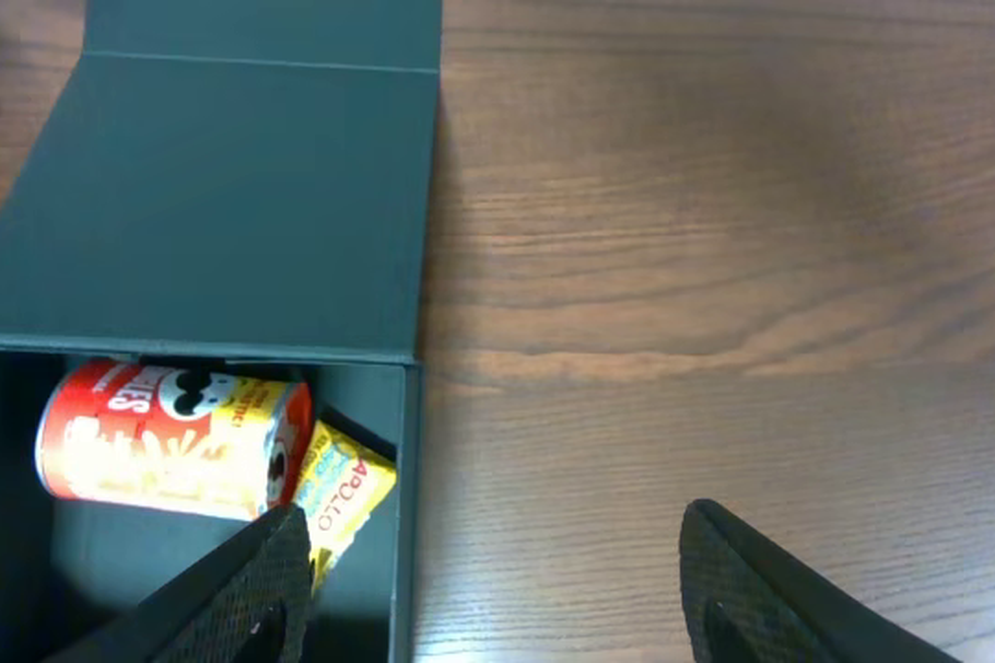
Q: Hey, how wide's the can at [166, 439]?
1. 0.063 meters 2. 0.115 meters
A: 1. 0.063 meters
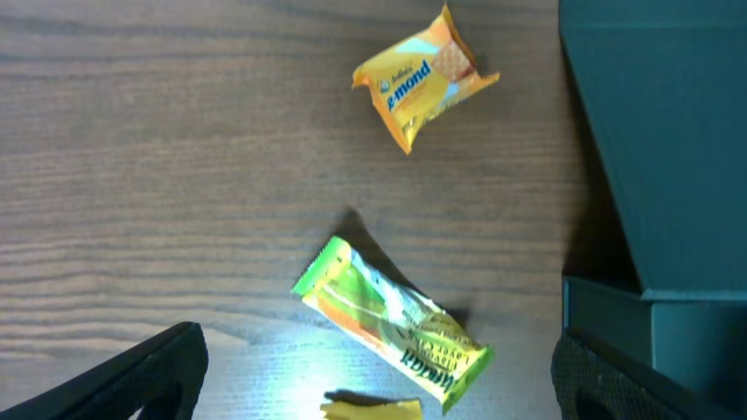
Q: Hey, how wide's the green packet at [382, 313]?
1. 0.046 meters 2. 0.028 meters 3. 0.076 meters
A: 1. 0.046 meters
